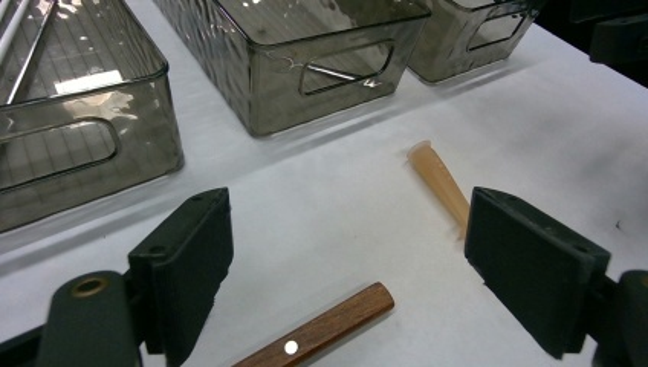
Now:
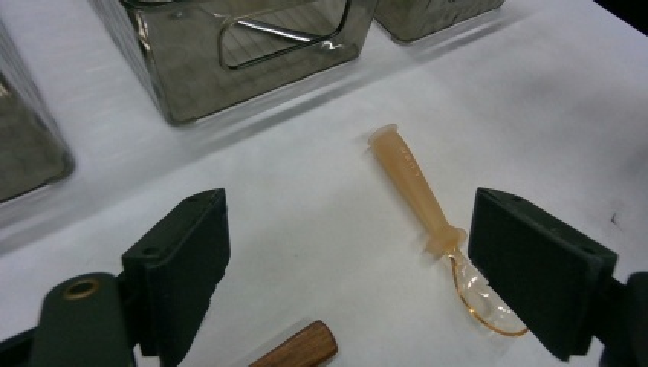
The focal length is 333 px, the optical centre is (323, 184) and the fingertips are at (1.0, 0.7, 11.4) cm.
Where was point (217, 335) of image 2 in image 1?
[297, 291]
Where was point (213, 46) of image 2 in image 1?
[297, 77]
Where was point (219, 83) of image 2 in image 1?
[294, 105]
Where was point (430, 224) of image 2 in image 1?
[462, 219]
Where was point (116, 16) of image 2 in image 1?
[228, 54]
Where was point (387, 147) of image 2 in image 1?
[423, 158]
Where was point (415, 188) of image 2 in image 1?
[448, 190]
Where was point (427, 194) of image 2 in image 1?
[458, 196]
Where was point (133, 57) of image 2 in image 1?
[232, 84]
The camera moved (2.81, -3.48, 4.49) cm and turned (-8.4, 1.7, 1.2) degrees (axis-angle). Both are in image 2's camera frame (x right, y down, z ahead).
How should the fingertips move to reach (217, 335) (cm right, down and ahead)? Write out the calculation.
Match in image 1: (297, 291)
Lens distortion: small
With the camera's turn undone = (297, 291) rotated by (8.4, -1.7, -1.2) degrees = (290, 240)
Parallax in y = 240 - 335 = -95 px
Pixels from centre = 240 - 184 = 56 px
Depth = (focal length * move down - pixels from centre * move ahead) / parallax = (333 * (-3.48) - 56 * 4.49) / (-95) = (-1158.84 - 251.44) / (-95) = -1410.28 / (-95) = 14.8 cm
Right of the camera = (x - centre x) * depth / focal length = (217 - 323) * 14.8 / 333 = -4.7 cm
Down from the camera = (y - centre y) * depth / focal length = (335 - 184) * 14.8 / 333 = 6.7 cm
From the fingertips = (right, down, depth) - fingertips = (-4.7, 6.7, 14.8) - (1.0, 0.7, 11.4) = (-5.7, 6.0, 3.4) cm
If I closed now, would that point be between the fingertips? no
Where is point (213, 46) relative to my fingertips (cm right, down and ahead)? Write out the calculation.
Match in image 1: (297, 77)
Lens distortion: small
With the camera's turn undone = (297, 77) rotated by (8.4, -1.7, -1.2) degrees = (282, 20)
Parallax in x = 282 - 213 = 69 px
Pixels from centre = 282 - 323 = -41 px
Depth = (focal length * move right - pixels from centre * move ahead) / parallax = (333 * 2.81 - (-41) * 4.49) / 69 = (935.73 - (-184.09)) / 69 = 1119.82 / 69 = 16.2 cm
Right of the camera = (x - centre x) * depth / focal length = (213 - 323) * 16.2 / 333 = -5.4 cm
Down from the camera = (y - centre y) * depth / focal length = (46 - 184) * 16.2 / 333 = -6.7 cm
From the fingertips = (right, down, depth) - fingertips = (-5.4, -6.7, 16.2) - (1.0, 0.7, 11.4) = (-6.4, -7.4, 4.8) cm
If I closed now, would that point be between the fingertips? no
